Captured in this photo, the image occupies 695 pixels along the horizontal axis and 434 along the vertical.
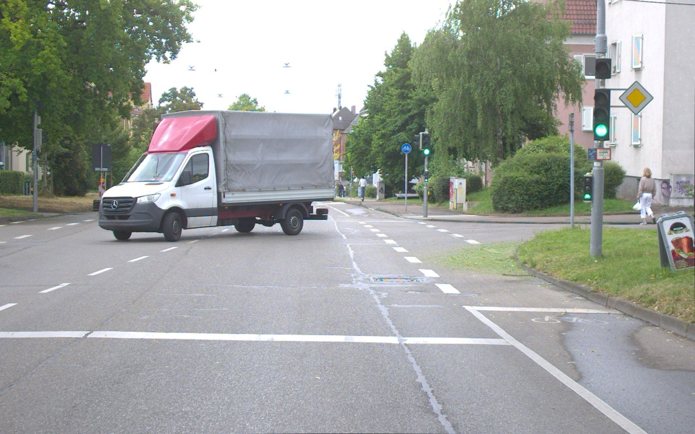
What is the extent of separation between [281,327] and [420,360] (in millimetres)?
2729

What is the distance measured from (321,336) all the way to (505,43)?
42707mm

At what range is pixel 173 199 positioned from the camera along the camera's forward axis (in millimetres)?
29246

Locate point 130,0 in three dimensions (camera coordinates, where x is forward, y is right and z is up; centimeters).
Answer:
(4606, -796, 782)

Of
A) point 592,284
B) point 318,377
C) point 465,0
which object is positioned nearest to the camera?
point 318,377

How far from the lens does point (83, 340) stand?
1201cm

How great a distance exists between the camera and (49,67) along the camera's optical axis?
44.4m

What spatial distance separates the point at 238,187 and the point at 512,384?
21325mm

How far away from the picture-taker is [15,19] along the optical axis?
52.9m

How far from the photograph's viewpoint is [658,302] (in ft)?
50.1

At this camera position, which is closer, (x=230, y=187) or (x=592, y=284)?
(x=592, y=284)

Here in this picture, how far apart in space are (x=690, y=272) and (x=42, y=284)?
9291 mm

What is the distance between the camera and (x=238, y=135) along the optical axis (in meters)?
30.7

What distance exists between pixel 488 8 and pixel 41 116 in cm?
1909

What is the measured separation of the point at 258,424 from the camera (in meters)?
8.05

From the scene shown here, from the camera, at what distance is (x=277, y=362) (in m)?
10.9

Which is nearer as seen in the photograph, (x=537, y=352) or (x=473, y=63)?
(x=537, y=352)

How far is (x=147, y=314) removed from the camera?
1429cm

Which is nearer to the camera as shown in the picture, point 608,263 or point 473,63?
point 608,263

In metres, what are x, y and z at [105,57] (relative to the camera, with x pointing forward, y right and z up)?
(48.57, -9.38, 6.03)

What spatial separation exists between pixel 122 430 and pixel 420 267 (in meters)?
15.0

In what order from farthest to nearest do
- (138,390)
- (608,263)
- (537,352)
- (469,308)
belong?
(608,263) > (469,308) > (537,352) > (138,390)

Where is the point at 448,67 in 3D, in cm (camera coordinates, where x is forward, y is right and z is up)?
(5625, 470, 654)
